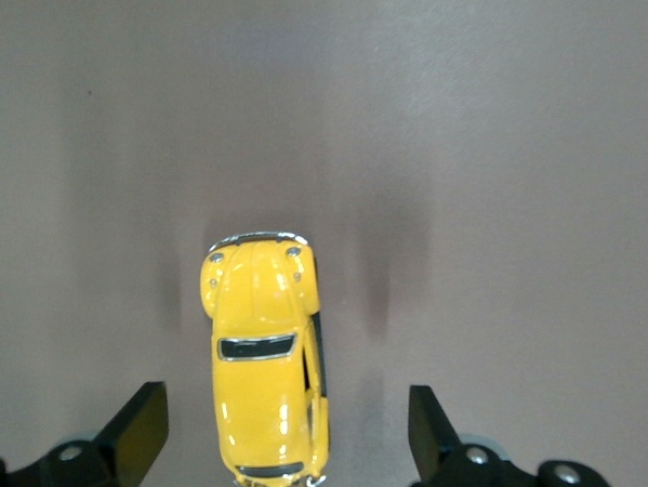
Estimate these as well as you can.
Q: dist pixel (x=645, y=28) to the yellow beetle car located at (x=265, y=366)? Report lengths in inches. No need to be exact.
A: 8 inches
Q: Find the distance between pixel (x=589, y=305) and the camera. Report lengths in inches. No need to be exact.
A: 7 inches
Q: What's the depth to pixel (x=100, y=415)? Report lengths in inches. No need to be exact.
A: 8 inches
